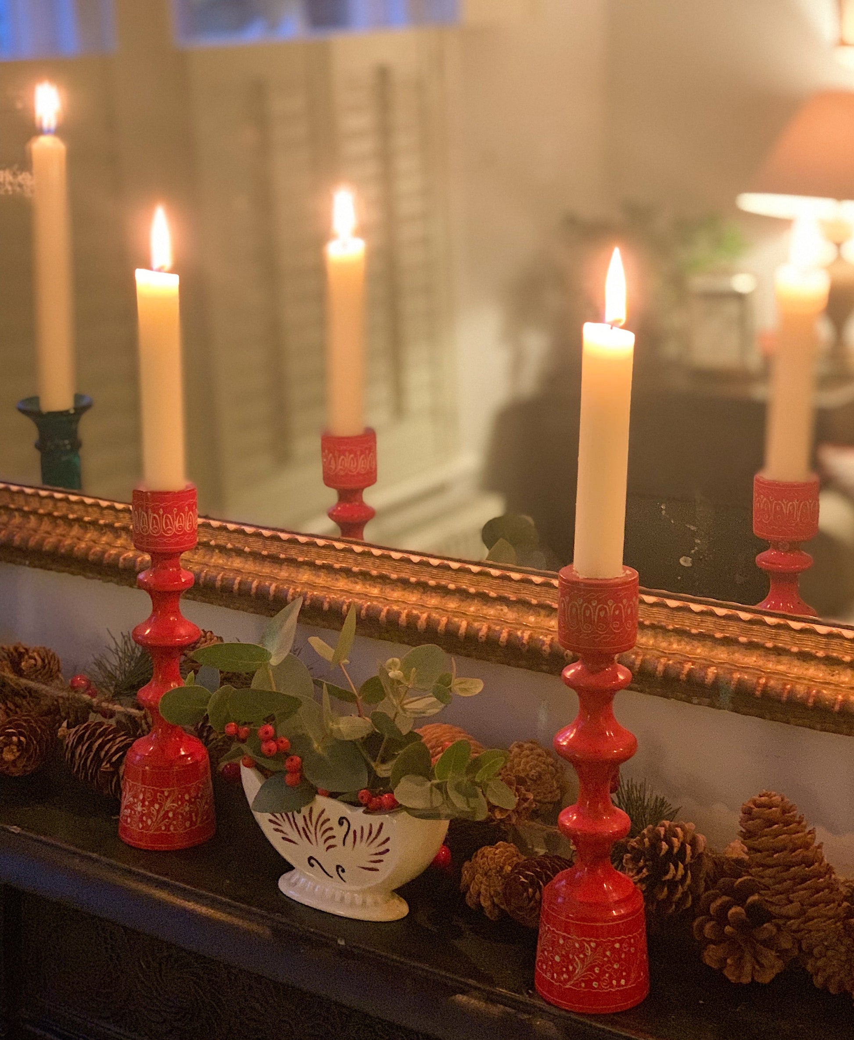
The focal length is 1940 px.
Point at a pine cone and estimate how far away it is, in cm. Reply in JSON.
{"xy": [741, 932], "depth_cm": 83.2}
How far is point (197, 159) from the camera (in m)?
1.044
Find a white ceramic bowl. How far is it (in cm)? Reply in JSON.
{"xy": [349, 853], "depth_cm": 87.4}
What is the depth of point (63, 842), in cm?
96.7
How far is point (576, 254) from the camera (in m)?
0.887
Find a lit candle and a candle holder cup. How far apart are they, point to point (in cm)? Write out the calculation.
Lit candle: pixel (604, 437), depth ≈ 79.5 cm
Candle holder cup: pixel (593, 823), depth ≈ 82.3 cm
Gap across the image ≈ 16.2 cm
Depth gap = 82.3 − 79.5 = 2.8 cm
Total distance = √(gap across the image² + depth gap²) = √(16.2² + 2.8²) = 16.4 cm
